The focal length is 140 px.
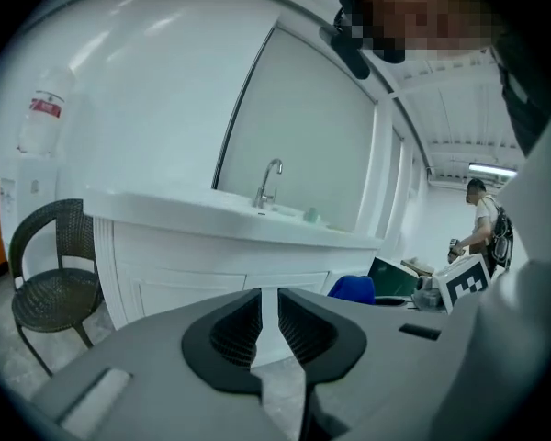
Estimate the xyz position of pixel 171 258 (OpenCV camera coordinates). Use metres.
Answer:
(-0.209, 0.076, 0.234)

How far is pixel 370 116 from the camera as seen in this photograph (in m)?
1.34

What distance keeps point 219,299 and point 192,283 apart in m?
0.25

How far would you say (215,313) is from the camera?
0.07 meters

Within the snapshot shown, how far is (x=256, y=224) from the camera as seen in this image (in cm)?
27.0

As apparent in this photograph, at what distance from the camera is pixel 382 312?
0.193 feet

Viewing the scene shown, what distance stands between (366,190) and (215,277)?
5.869 ft

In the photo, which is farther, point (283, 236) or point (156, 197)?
point (283, 236)

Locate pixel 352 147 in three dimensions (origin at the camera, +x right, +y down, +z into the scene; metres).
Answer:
(0.816, -0.779, 1.278)

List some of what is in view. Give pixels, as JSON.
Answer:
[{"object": "person", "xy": [483, 220]}]

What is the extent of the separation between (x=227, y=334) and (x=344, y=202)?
1532 millimetres

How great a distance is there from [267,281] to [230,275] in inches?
4.04

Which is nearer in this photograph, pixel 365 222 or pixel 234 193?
pixel 234 193

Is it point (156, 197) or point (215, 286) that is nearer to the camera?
point (156, 197)

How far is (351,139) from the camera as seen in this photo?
1252 mm

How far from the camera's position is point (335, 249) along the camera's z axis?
445 millimetres

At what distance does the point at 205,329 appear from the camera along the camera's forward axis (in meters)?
0.05

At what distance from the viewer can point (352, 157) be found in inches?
51.21
